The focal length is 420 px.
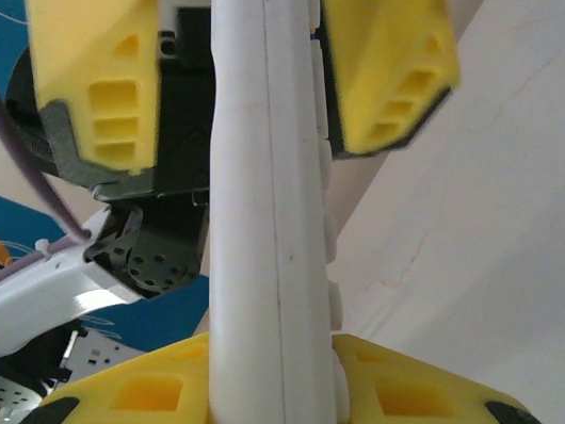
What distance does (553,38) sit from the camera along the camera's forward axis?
0.49m

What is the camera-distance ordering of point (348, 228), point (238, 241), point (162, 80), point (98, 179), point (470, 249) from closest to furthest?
point (238, 241) < point (98, 179) < point (162, 80) < point (470, 249) < point (348, 228)

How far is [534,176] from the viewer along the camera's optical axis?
0.44m

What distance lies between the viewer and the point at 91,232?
28.9 centimetres

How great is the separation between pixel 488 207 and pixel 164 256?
376 mm

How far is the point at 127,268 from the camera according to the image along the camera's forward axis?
27.3 centimetres

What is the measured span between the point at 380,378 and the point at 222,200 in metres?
0.04

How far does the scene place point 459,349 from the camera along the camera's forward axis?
0.43m

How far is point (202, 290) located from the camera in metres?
0.78

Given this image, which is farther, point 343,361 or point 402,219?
point 402,219

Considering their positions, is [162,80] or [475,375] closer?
[162,80]

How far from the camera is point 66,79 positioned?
85 millimetres

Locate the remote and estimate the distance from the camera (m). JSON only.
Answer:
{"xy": [267, 160], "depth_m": 0.067}

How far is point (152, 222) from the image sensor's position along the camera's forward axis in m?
0.25

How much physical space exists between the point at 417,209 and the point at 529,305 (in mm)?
219

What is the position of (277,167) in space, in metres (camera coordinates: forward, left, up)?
(0.067, 0.001, 0.007)

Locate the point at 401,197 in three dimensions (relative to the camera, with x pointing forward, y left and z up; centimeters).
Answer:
(62.6, -17.7, 2.2)

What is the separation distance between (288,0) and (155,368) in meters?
0.07
